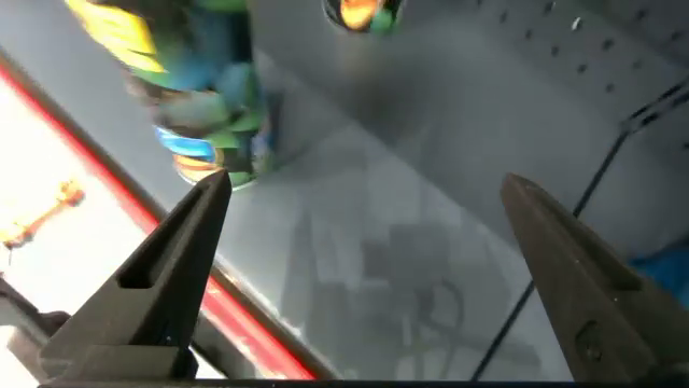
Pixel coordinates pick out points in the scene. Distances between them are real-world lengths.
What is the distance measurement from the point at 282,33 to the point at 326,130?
9.8 centimetres

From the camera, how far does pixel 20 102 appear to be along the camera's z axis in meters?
0.248

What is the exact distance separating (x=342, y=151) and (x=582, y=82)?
8.59 inches

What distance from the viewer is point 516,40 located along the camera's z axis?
31.0 centimetres

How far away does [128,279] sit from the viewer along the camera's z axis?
77mm

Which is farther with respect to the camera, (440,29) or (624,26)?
(440,29)

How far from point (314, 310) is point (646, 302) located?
16.9 cm

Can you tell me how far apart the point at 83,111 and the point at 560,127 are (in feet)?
1.220

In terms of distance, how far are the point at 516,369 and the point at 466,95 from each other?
0.208 metres

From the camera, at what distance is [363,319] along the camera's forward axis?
0.214 m

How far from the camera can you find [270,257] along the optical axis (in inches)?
8.75

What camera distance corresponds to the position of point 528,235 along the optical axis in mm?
104

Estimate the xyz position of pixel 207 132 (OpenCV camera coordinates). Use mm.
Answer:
(-67, -30, 172)

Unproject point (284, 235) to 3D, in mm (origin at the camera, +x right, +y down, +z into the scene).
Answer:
(-38, 28, 229)

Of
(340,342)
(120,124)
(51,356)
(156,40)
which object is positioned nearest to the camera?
(51,356)

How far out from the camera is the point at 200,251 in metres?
0.095

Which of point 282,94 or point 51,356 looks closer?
point 51,356

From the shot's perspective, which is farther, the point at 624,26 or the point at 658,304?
the point at 624,26

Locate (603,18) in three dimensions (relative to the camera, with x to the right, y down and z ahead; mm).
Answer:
(197, -132, 263)

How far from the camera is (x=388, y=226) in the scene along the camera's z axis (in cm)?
24.0

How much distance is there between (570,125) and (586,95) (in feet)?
0.105

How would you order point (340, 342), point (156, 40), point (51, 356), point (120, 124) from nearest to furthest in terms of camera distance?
1. point (51, 356)
2. point (156, 40)
3. point (340, 342)
4. point (120, 124)

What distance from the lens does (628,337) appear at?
66 millimetres
